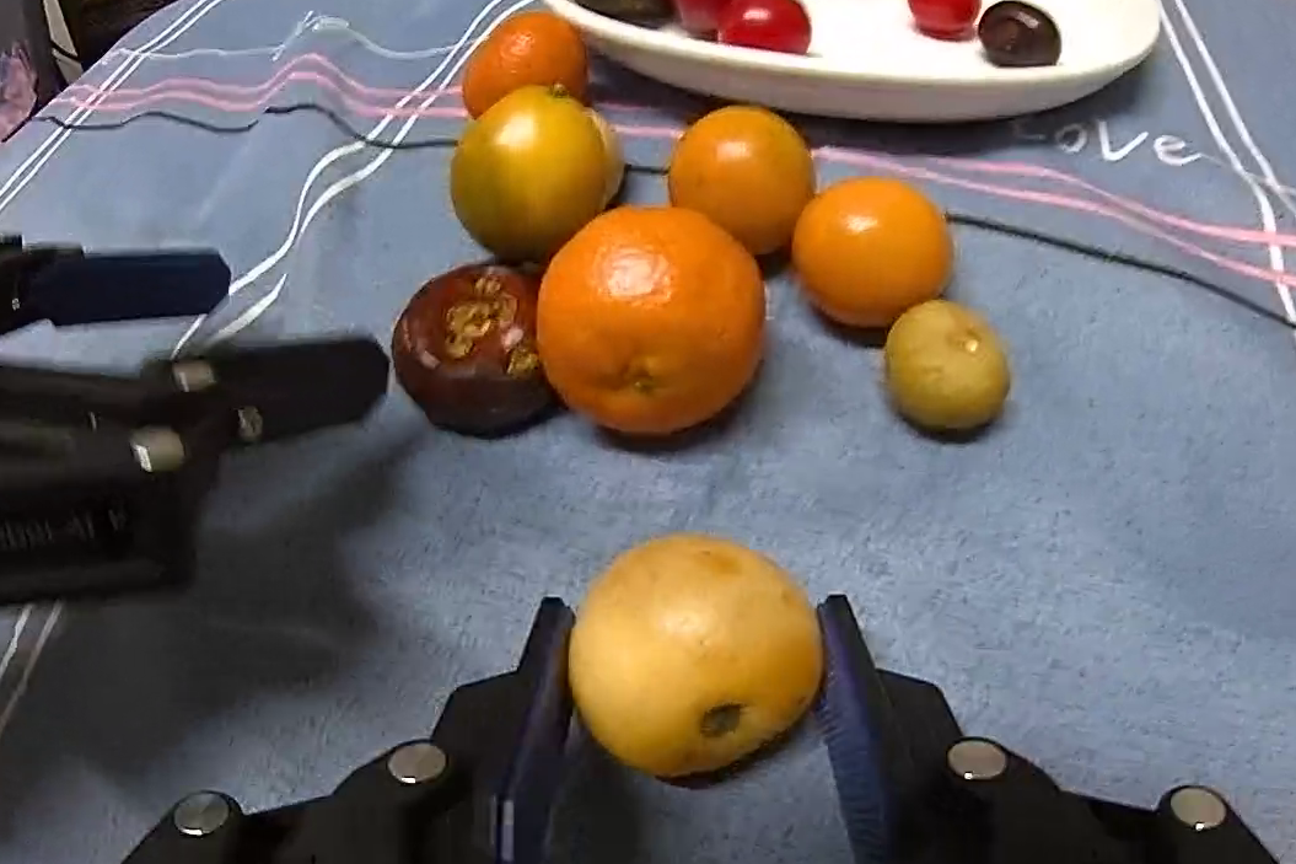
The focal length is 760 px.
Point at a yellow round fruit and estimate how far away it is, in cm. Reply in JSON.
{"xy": [697, 655], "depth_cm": 9.9}
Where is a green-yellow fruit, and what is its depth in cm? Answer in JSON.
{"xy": [530, 186], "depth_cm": 15.6}
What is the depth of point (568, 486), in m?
0.154
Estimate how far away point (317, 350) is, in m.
0.127
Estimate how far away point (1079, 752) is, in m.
0.111
